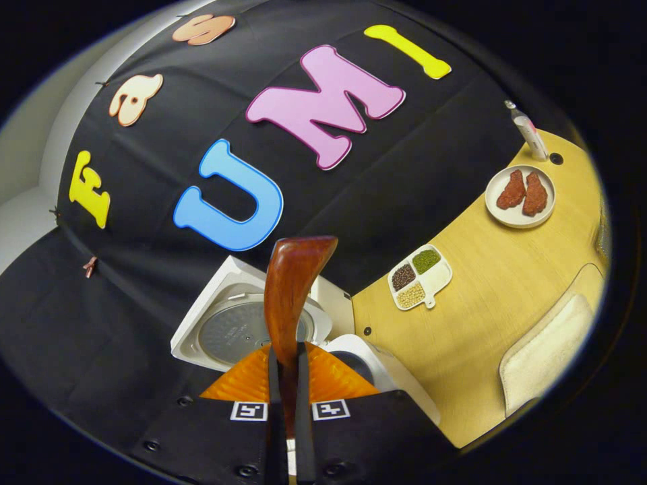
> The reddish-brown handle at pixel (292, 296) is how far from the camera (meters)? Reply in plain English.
The estimated depth of the reddish-brown handle at pixel (292, 296) from the camera is 0.100 m.
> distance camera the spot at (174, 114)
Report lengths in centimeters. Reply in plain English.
The distance from the camera to the spot at (174, 114) is 39.8 cm.
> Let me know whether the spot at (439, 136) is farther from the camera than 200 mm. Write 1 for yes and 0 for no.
1
